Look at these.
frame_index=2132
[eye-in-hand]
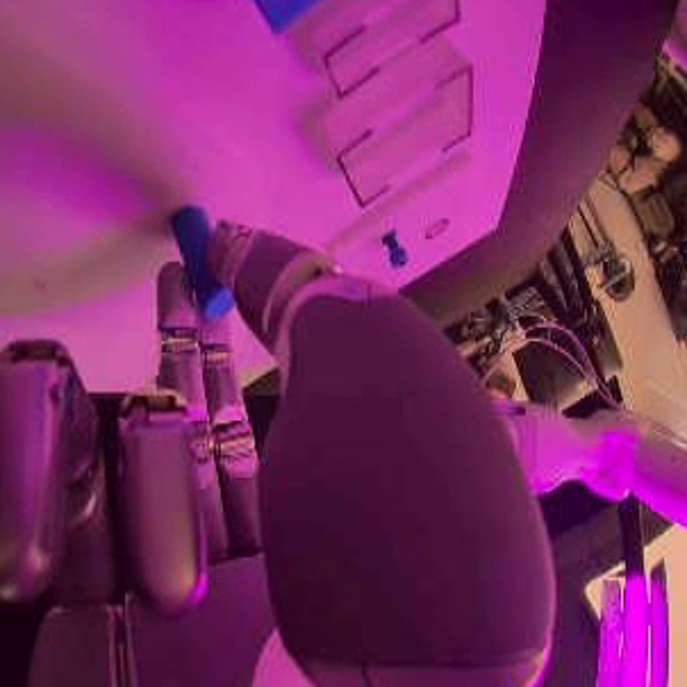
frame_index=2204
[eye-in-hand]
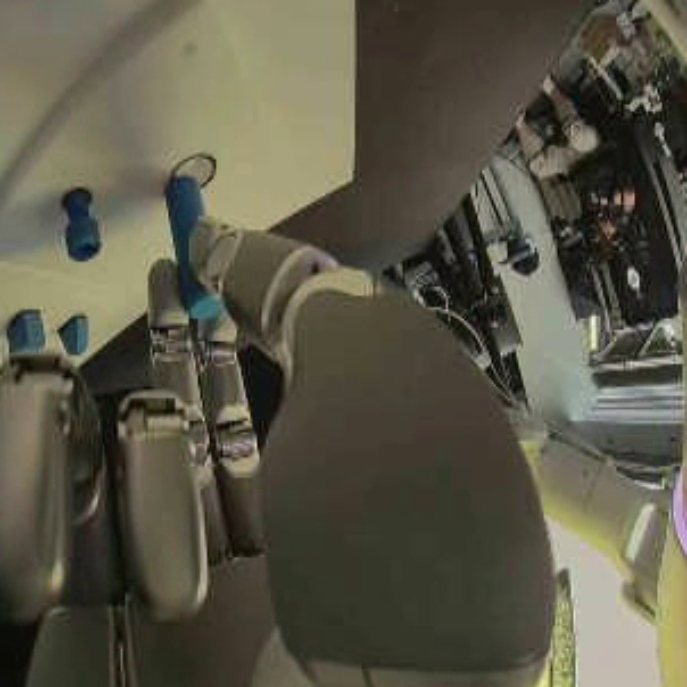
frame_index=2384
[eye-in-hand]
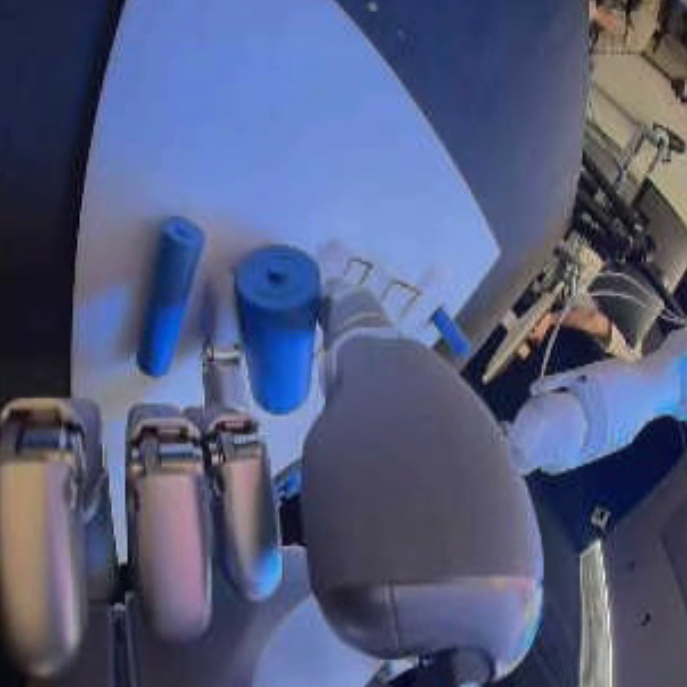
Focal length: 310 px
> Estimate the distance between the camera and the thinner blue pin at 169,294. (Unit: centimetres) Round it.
9 cm
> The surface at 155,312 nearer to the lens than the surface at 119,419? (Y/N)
Y
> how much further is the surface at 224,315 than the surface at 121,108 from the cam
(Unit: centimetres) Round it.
7 cm
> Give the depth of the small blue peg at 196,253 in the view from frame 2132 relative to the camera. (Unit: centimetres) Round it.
11 cm
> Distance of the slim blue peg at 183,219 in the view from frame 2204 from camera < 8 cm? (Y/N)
N
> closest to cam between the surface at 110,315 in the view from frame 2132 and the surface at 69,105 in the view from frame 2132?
The surface at 69,105 in the view from frame 2132
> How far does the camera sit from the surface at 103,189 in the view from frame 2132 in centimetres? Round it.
9 cm
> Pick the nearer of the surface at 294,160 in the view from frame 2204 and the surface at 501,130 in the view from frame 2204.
The surface at 294,160 in the view from frame 2204
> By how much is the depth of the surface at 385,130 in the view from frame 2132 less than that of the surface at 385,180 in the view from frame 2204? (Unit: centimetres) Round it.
13 cm
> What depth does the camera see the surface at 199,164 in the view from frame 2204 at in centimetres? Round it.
12 cm
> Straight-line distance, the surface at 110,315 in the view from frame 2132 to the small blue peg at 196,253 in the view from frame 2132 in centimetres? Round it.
9 cm
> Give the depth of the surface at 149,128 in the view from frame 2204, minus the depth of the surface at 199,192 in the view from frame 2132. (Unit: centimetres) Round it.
-4 cm
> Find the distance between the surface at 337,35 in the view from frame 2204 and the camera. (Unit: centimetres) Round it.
10 cm
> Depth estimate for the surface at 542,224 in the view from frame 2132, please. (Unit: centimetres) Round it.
39 cm
